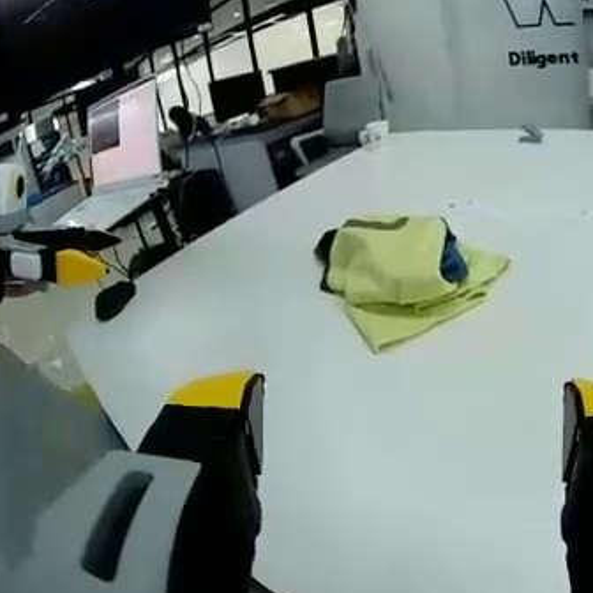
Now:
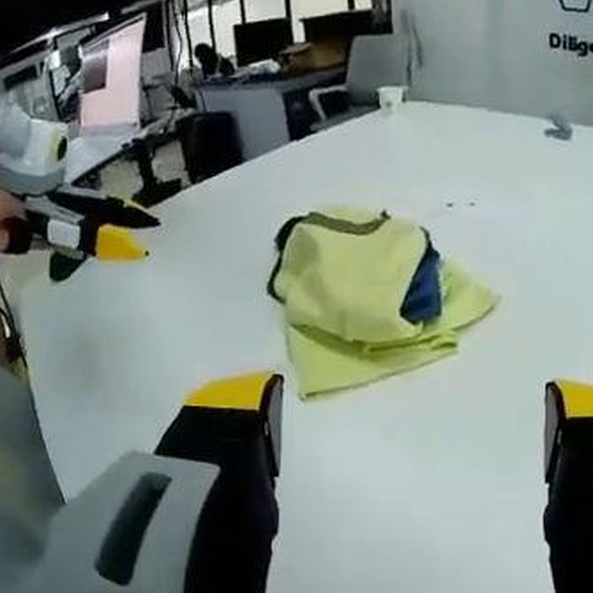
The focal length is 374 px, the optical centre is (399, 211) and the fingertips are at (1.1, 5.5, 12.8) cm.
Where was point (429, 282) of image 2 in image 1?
[454, 254]
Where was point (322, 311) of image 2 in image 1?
[378, 286]
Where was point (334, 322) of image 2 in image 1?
[390, 291]
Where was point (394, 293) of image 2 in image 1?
[433, 261]
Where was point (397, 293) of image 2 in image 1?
[435, 261]
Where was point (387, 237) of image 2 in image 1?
[415, 226]
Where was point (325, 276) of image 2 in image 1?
[375, 260]
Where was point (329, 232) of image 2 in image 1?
[368, 230]
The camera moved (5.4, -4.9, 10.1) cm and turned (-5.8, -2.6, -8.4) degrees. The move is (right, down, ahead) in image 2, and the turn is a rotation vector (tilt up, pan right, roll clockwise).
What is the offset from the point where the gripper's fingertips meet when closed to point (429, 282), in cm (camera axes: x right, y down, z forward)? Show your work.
Same point in image 1: (454, 254)
Lens distortion: small
With the camera's turn undone = (454, 254) rotated by (5.8, 2.6, 8.4) degrees = (467, 225)
Disparity in y = 225 - 282 = -57 px
Pixels from centre = 225 - 211 = 14 px
Depth = (focal length * move down - pixels from centre * move ahead) / disparity = (374 * (-4.9) - 14 * 10.1) / (-57) = (-1832.6 - 141.4) / (-57) = -1974 / (-57) = 34.6 cm
Right of the camera = (x - centre x) * depth / focal length = (429 - 399) * 34.6 / 374 = 2.8 cm
Down from the camera = (y - centre y) * depth / focal length = (282 - 211) * 34.6 / 374 = 6.6 cm
From the fingertips = (right, down, depth) - fingertips = (2.8, 6.6, 34.6) - (1.1, 5.5, 12.8) = (1.7, 1.1, 21.8) cm
If I closed now, would that point be between the fingertips? no
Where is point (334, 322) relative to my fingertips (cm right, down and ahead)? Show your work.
Same point in image 1: (390, 291)
Lens distortion: small
With the camera's turn undone = (390, 291) rotated by (5.8, 2.6, 8.4) degrees = (398, 251)
Disparity in y = 251 - 322 = -71 px
Pixels from centre = 251 - 211 = 40 px
Depth = (focal length * move down - pixels from centre * move ahead) / disparity = (374 * (-4.9) - 40 * 10.1) / (-71) = (-1832.6 - 404) / (-71) = -2236.6 / (-71) = 31.5 cm
Right of the camera ≈ -5.7 cm
Down from the camera ≈ 9.7 cm
From the fingertips = (right, down, depth) - fingertips = (-5.7, 9.7, 31.5) - (1.1, 5.5, 12.8) = (-6.8, 4.2, 18.7) cm
If I closed now, would that point be between the fingertips? no
